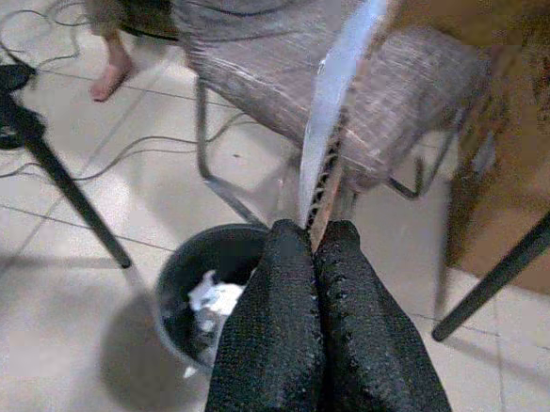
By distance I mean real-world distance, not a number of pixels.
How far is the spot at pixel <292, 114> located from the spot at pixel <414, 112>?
18.5 cm
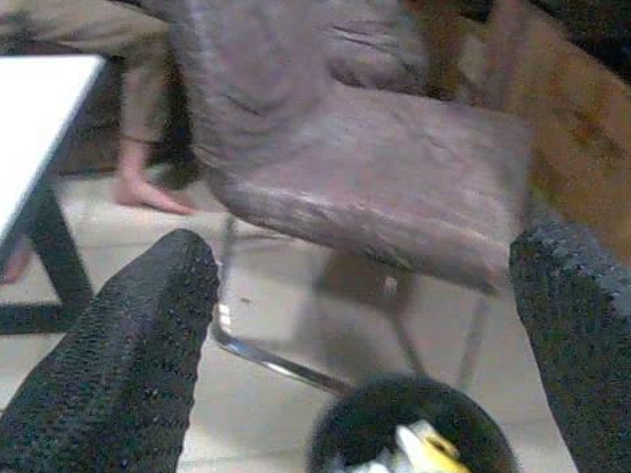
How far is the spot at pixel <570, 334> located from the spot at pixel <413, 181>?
71.0 cm
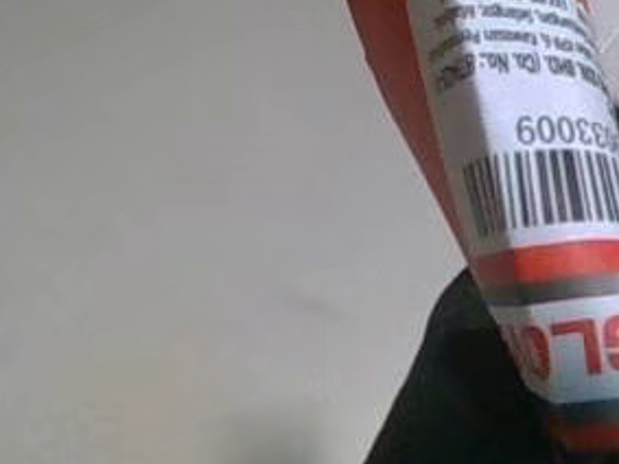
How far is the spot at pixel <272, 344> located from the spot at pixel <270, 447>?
3.9 cm
